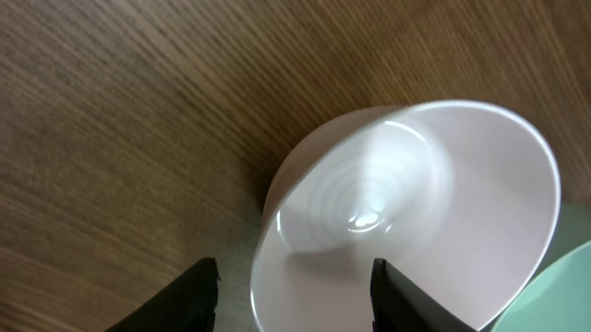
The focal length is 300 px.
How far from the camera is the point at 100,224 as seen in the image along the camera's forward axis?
0.12 meters

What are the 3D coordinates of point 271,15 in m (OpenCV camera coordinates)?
(-0.009, -0.056, 0.110)

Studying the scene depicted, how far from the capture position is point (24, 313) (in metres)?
0.13

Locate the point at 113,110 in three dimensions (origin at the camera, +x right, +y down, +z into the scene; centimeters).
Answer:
(-6.7, -2.1, 11.0)

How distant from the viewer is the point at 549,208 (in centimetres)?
11.2

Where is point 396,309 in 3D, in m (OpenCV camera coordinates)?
(0.024, 0.035, 0.072)

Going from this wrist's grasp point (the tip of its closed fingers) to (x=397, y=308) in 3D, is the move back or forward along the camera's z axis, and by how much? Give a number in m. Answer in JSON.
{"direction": "back", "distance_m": 0.024}

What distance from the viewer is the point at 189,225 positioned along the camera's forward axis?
0.13 metres

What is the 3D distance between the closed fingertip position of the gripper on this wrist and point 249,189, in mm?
50

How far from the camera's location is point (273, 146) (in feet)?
0.42

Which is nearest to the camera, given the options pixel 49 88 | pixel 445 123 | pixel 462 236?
pixel 49 88

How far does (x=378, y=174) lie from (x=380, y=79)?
1.71 inches

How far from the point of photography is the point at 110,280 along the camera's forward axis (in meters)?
0.14

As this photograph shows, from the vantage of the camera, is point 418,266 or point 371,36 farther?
point 418,266

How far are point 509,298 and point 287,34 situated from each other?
14.2cm

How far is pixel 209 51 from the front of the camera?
0.359 feet

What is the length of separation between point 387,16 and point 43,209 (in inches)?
6.18

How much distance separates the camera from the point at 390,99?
13.3 centimetres

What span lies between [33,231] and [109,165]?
0.04 m

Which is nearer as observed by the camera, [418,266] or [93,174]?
[93,174]

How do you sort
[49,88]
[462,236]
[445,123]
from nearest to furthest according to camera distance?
[49,88], [445,123], [462,236]

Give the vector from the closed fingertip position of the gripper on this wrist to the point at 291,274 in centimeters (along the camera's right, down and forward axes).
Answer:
(-0.1, 1.8, 4.9)

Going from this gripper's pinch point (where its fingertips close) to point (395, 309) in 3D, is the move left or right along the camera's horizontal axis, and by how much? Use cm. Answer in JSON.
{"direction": "right", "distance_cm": 2.5}

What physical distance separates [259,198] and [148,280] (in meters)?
0.07

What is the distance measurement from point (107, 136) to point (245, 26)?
0.217ft

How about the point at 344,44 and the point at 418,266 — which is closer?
the point at 344,44

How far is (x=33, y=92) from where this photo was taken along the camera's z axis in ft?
0.34
